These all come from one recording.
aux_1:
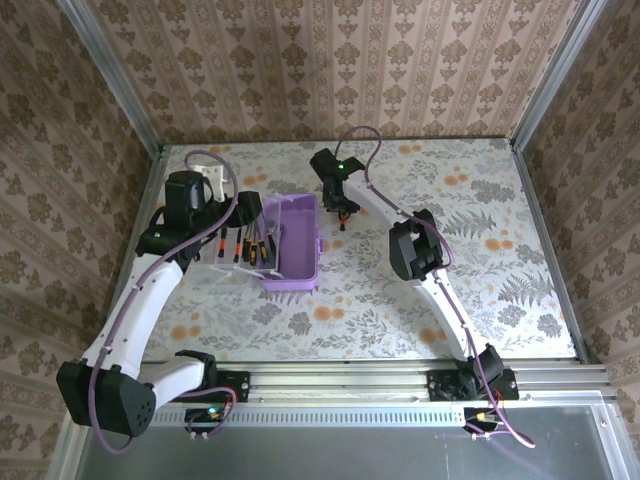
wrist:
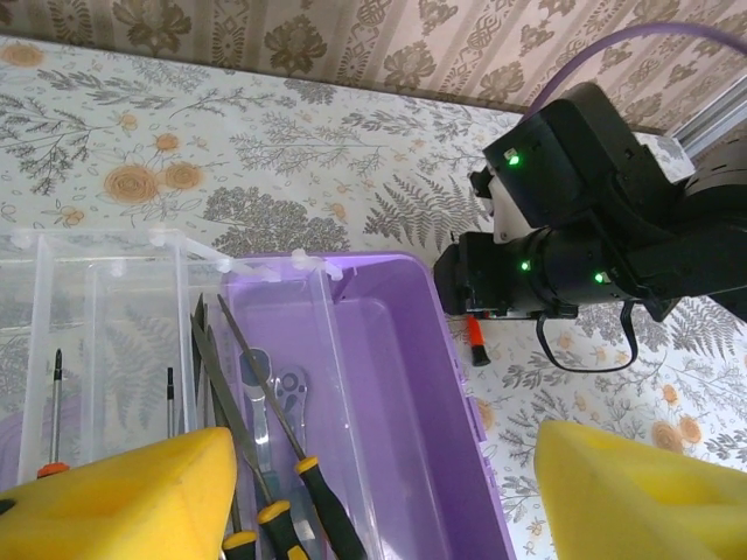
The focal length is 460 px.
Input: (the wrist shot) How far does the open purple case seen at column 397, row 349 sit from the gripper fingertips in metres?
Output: 0.298 m
